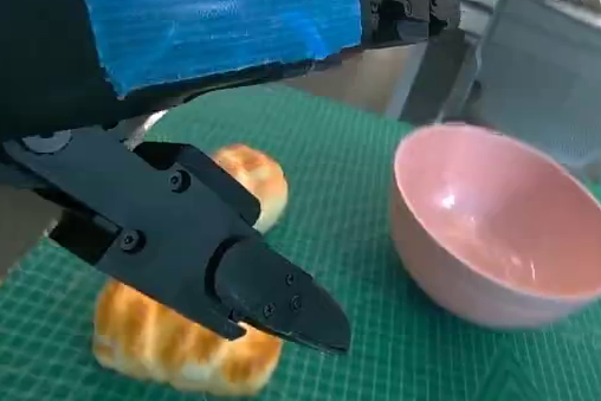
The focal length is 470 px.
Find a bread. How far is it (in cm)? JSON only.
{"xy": [146, 341], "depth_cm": 24.6}
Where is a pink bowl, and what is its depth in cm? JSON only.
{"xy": [508, 243], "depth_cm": 44.5}
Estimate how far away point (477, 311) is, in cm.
29.8
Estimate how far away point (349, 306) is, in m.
0.36
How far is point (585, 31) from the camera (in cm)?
102.6
